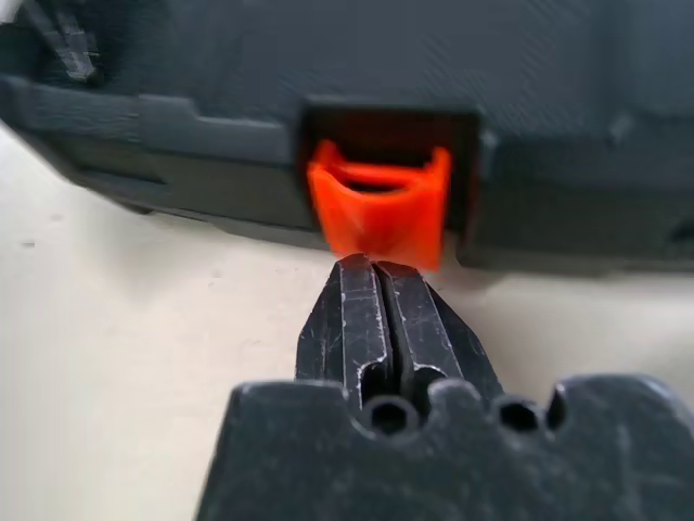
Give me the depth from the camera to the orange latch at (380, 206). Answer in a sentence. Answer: Seen from the camera, the orange latch at (380, 206) lies at a depth of 8.1 cm.
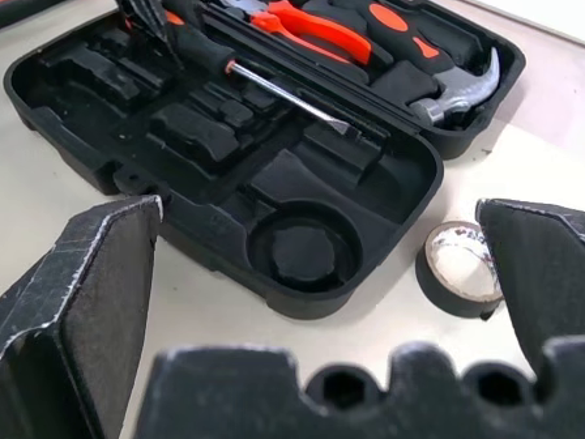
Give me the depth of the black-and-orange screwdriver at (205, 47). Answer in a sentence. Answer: Seen from the camera, the black-and-orange screwdriver at (205, 47) lies at a depth of 31.7 cm.
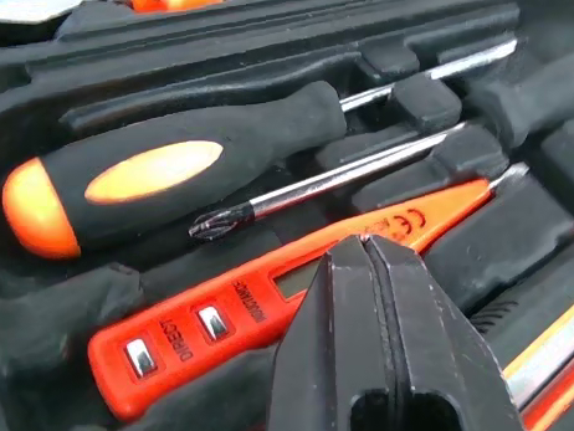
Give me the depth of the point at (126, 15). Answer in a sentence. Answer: Seen from the camera, the point at (126, 15) lies at a depth of 12.7 cm.
